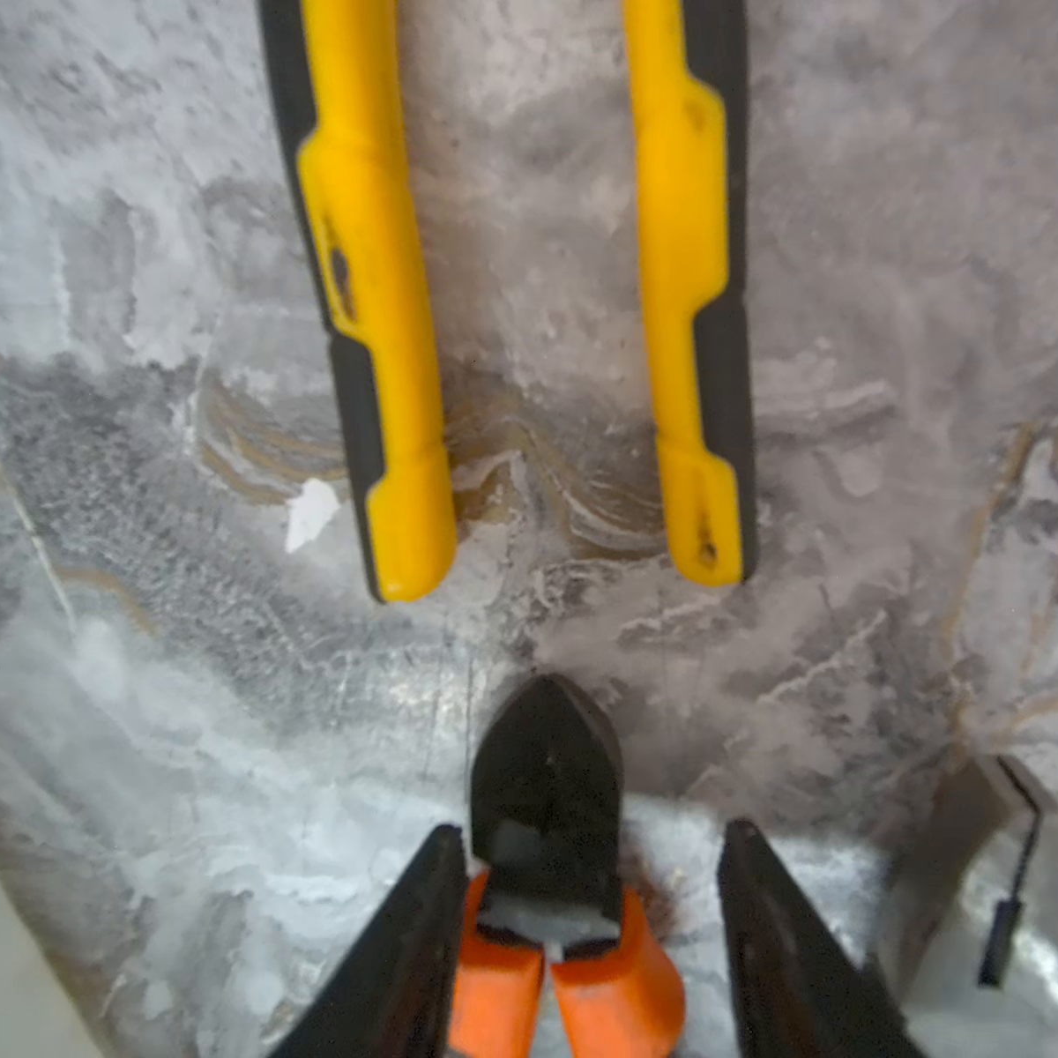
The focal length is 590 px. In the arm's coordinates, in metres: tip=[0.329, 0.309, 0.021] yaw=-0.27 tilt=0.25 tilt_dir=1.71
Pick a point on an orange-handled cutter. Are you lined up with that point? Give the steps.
Orange-handled cutter: pixel (546, 778)
Going straight down, the gripper lands at: (604, 860)
Offset right in the image ~ -0.009 m
Offset up in the image ~ 0.016 m
Image right, in the arm's axes = (cos(yaw), sin(yaw)) = (cos(-0.27), sin(-0.27)) = (0.964, -0.267)
Image up, in the arm's axes = (-sin(yaw), cos(yaw)) = (0.267, 0.964)
Move = offset right * image right + offset up * image up = -0.009 * (0.964, -0.267) + 0.016 * (0.267, 0.964) = (-0.004, 0.018) m
Target = tip + move = (0.329, 0.309) + (-0.004, 0.018) = (0.325, 0.327) m
Length of the move = sqrt((-0.004)**2 + 0.018**2) = 0.018 m
Lined up (within 0.02 m)? 0.018 < 0.02, so yes
